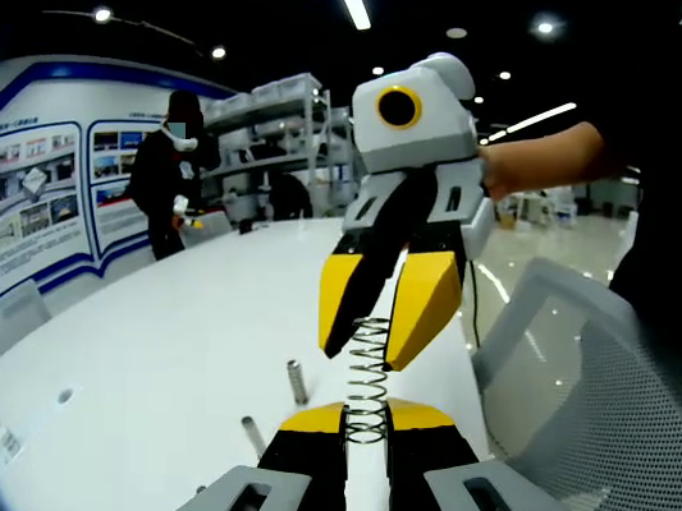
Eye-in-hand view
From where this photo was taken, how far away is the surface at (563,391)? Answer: 160 mm
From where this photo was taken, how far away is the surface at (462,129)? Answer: 136 mm
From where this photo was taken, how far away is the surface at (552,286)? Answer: 228 mm
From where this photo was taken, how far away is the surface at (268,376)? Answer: 323 mm
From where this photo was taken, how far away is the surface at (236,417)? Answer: 252 mm
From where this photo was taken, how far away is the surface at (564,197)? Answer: 4083 mm
